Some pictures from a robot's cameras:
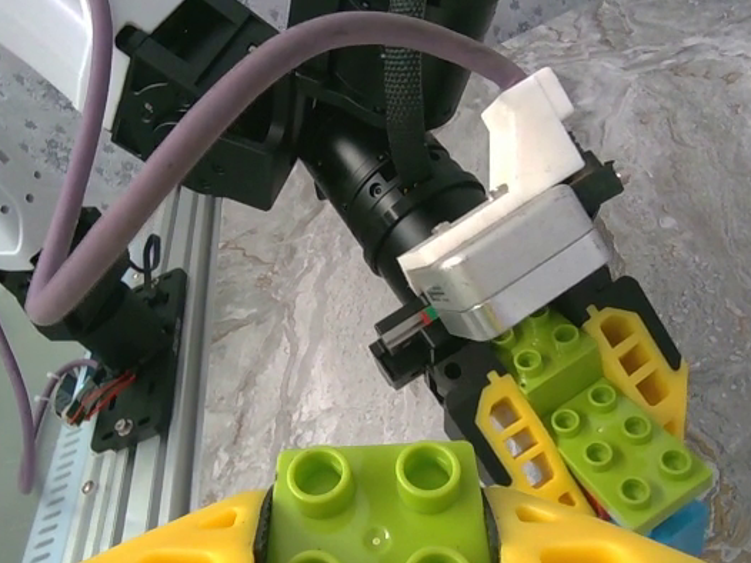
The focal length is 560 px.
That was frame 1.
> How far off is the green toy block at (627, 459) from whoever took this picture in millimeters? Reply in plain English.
About 183 mm.
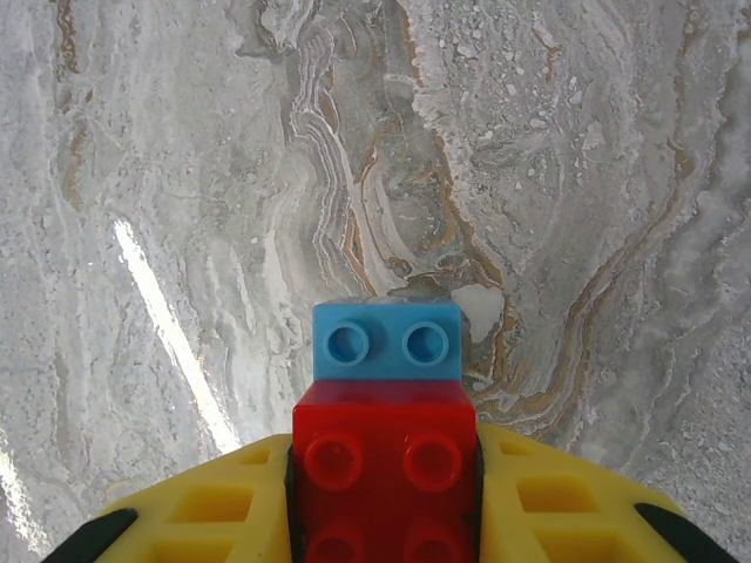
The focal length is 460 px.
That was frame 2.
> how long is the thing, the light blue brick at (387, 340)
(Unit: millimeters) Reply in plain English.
I'd say 29 mm.
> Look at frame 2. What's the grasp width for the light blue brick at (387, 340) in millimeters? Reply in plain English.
Probably around 15 mm.
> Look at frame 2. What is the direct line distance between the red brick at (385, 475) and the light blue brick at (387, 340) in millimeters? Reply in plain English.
I'd say 25 mm.
